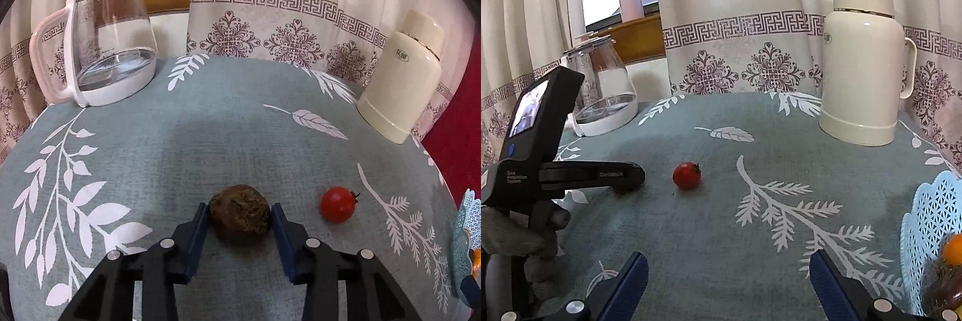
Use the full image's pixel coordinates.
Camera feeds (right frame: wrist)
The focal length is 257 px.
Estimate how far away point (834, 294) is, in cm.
8.6
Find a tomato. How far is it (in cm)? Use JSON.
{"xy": [687, 175], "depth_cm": 26.3}
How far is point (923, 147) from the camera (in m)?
0.288
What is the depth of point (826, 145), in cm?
32.2
